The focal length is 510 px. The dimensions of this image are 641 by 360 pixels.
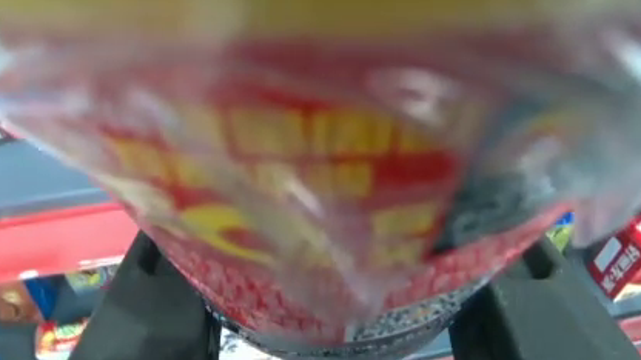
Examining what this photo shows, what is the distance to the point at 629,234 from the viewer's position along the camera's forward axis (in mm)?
655

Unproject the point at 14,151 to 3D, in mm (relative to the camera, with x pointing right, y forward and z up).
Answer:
(-195, 311, 18)

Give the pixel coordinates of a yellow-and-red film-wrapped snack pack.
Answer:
[316,160]

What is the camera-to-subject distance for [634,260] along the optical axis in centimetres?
66.2

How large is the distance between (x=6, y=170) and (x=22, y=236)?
4.6 cm

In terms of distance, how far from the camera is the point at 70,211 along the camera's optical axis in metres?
0.291

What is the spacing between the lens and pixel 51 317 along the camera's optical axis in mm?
615

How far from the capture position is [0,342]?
605mm

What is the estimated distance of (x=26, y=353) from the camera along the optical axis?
0.602 meters

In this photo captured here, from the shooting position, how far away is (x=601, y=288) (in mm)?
730

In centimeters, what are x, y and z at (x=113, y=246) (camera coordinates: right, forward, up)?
(-12.5, 30.2, -4.0)

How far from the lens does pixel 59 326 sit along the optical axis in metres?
0.561
